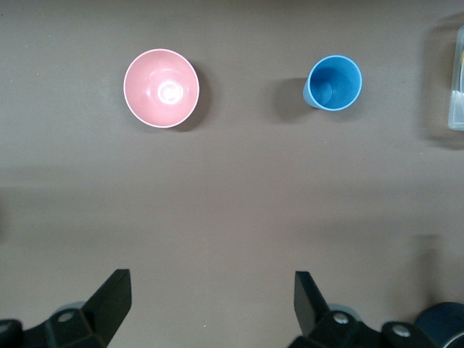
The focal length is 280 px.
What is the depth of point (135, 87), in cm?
51.2
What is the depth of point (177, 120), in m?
0.52
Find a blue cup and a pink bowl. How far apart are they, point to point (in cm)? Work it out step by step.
Blue cup: pixel (334, 83), depth ≈ 50.7 cm
Pink bowl: pixel (162, 87), depth ≈ 53.4 cm
Gap in the image plane ≈ 32.0 cm
Depth gap = 53.4 − 50.7 = 2.7 cm
Distance = √(gap in the image plane² + depth gap²) = √(32.0² + 2.7²) = 32.1 cm
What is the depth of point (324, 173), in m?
0.56
